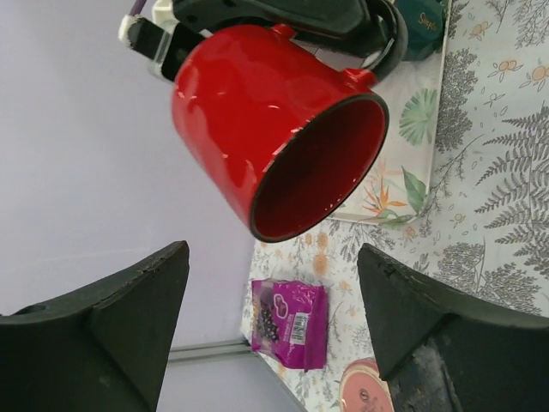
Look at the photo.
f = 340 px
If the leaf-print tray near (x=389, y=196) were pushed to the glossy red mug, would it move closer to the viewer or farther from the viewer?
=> Closer.
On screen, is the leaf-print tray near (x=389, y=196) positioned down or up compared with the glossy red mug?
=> Down.
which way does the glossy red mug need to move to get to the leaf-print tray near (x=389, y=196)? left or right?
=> Right.
